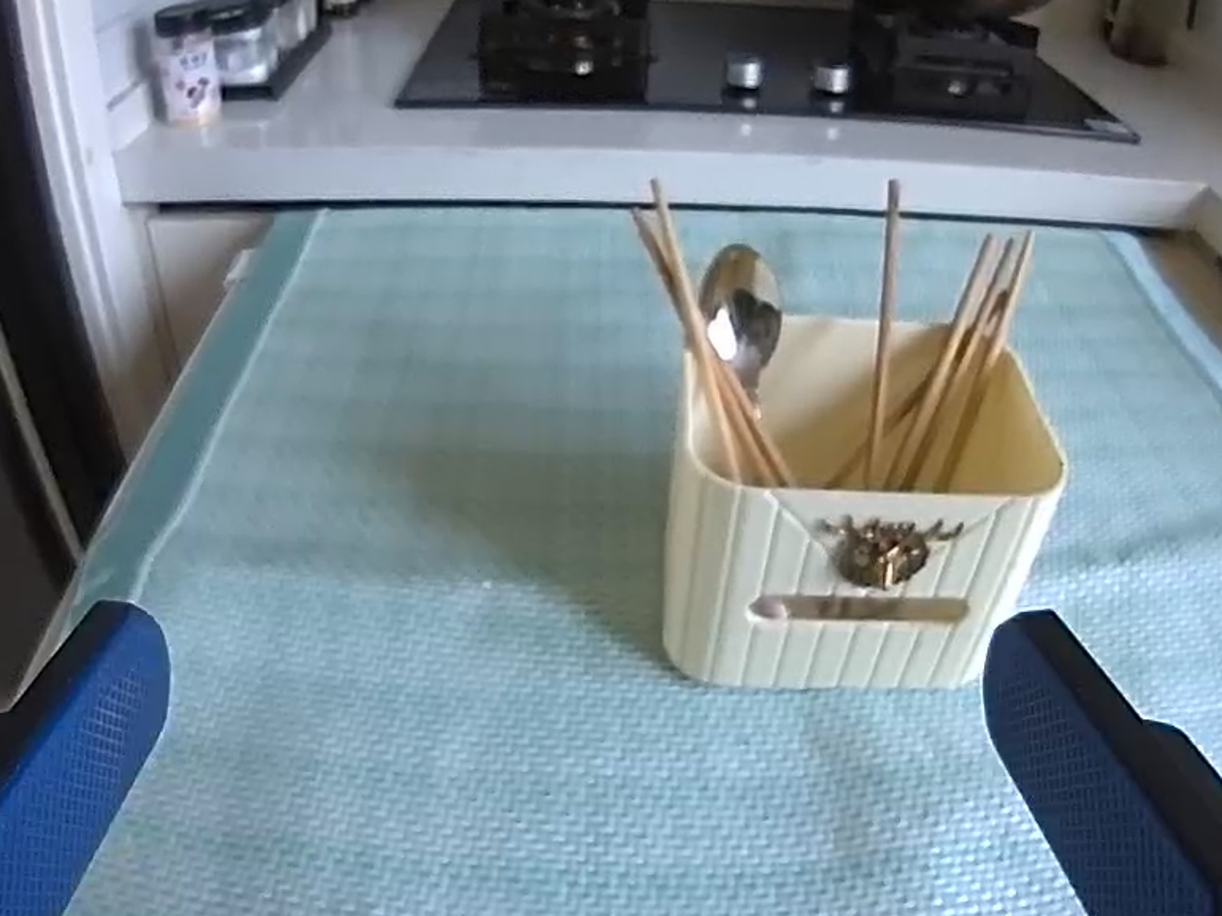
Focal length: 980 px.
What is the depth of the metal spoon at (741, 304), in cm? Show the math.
True size: about 5.8 cm
Endpoints: (721, 250), (764, 366)
Size in pixels = sqrt((764 - 721)^2 + (366 - 250)^2) = 124 px
Depth = focal length * true size / size in pixels = 980 * 5.8 / 124 = 45.8 cm
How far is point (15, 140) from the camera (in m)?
0.732
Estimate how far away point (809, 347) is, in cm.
46.3
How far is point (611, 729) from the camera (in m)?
0.408
